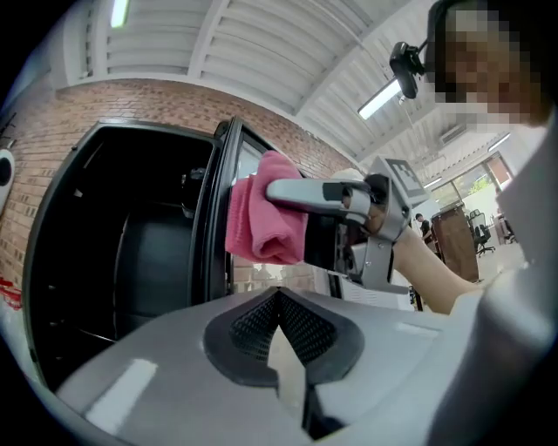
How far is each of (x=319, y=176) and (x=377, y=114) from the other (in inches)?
76.44

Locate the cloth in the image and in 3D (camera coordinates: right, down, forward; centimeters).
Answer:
(267, 218), at (-1.1, -0.3, 11.6)

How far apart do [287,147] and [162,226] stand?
1.12 m

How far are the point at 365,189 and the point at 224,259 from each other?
0.16m

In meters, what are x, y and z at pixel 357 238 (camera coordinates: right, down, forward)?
(0.084, 0.018, 0.130)

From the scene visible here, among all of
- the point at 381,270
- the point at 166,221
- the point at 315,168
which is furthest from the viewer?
the point at 315,168

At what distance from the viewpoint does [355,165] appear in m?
2.16

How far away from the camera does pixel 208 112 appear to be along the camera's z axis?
781mm

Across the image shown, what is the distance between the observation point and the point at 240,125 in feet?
0.74

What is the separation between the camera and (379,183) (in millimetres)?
112

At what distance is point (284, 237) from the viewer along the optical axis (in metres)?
0.11

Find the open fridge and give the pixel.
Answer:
(131,253)

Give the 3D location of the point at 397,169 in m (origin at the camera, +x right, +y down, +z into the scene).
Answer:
(0.126, -0.056, 0.108)

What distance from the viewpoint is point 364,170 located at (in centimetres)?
245.0

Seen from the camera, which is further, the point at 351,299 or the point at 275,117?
the point at 275,117

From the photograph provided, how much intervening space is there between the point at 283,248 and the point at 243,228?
4.1 cm

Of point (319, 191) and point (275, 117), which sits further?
point (275, 117)

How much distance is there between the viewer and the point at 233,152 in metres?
0.19

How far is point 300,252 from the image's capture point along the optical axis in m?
0.12
